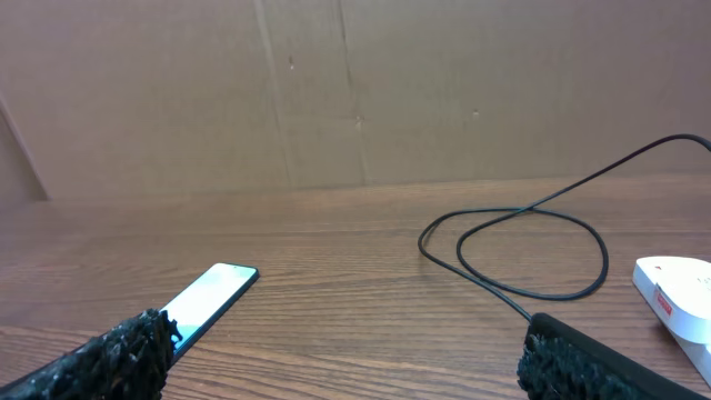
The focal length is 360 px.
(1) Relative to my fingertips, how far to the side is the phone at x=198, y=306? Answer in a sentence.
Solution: Relative to the jaws, the side-to-side position of the phone at x=198, y=306 is 17.5 cm to the left.
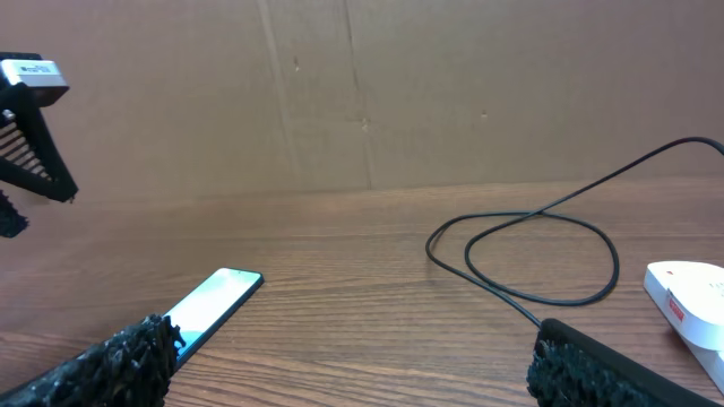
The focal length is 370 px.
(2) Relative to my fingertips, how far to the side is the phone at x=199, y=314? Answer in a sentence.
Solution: Relative to the jaws, the side-to-side position of the phone at x=199, y=314 is 17.5 cm to the left.
